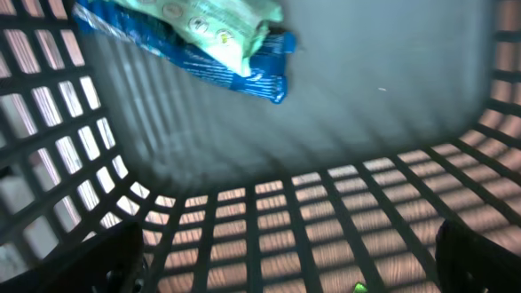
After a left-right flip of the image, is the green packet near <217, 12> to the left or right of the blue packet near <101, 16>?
left
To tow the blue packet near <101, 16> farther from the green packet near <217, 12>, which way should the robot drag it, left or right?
left
